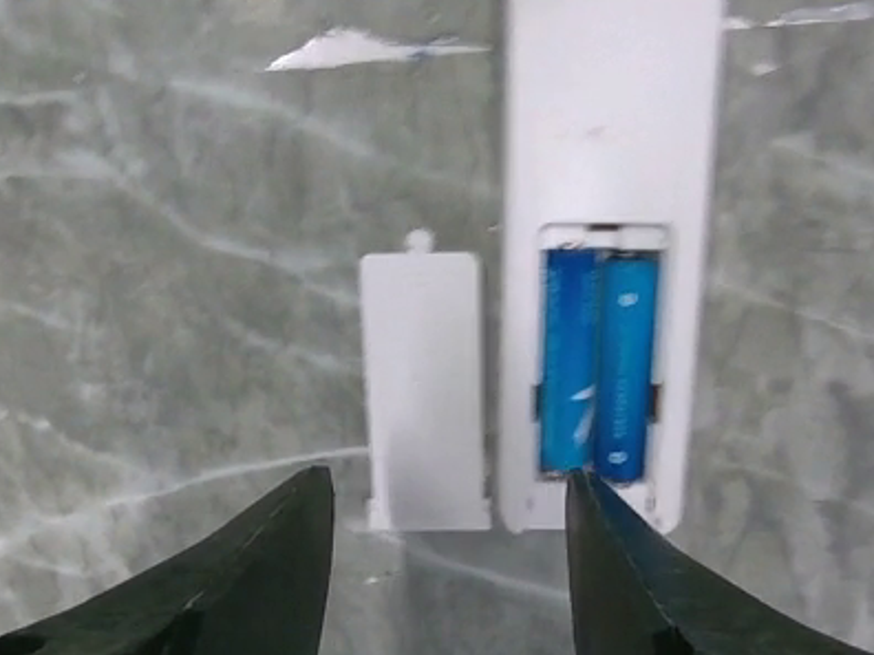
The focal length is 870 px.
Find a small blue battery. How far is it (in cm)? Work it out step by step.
Pixel: (570, 278)
Edges: (563, 471), (574, 251)
Apparent size = sqrt((574 - 563)**2 + (471 - 251)**2) = 220 px
Physical size ~ 4.2 cm
Depth = focal length * physical size / apparent size = 870 * 4.2 / 220 = 16.6 cm
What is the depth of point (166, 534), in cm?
19.7
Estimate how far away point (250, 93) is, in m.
0.17
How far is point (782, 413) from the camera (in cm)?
18.3
